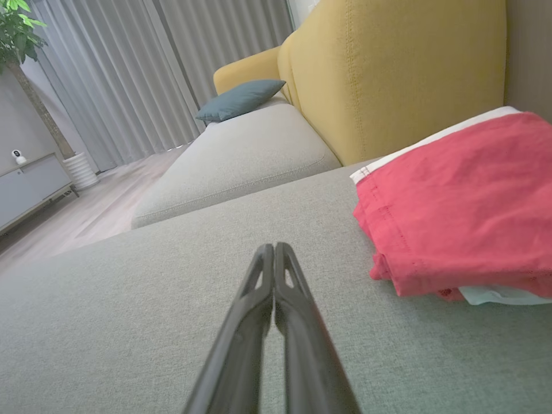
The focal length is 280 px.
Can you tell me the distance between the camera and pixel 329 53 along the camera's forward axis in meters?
0.595

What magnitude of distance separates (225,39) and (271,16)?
585mm

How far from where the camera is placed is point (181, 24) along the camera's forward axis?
11.040ft

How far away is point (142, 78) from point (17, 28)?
4.024ft

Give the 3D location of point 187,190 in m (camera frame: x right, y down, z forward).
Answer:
(-0.222, -0.041, 0.714)

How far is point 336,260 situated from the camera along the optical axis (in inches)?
10.07

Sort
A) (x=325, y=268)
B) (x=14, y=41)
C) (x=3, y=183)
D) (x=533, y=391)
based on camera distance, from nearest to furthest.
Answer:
(x=533, y=391)
(x=325, y=268)
(x=3, y=183)
(x=14, y=41)

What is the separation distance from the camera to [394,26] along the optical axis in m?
0.500

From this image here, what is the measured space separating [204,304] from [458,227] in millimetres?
209

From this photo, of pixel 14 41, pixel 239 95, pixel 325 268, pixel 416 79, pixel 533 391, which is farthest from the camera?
pixel 14 41

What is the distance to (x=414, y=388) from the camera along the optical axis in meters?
0.155

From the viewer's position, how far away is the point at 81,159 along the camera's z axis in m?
3.161

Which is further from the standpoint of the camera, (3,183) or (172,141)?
(172,141)

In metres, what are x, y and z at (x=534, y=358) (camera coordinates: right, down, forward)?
(0.147, 0.086, 0.150)

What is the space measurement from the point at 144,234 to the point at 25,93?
3.646 m

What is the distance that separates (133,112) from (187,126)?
69.8 centimetres

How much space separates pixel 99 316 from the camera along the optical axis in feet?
0.938

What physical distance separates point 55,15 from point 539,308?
4661mm

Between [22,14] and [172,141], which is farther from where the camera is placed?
[172,141]

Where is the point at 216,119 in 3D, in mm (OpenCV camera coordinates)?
(-372, -541, 1807)

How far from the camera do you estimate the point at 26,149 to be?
9.147 ft

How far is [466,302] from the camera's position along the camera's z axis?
0.189 m
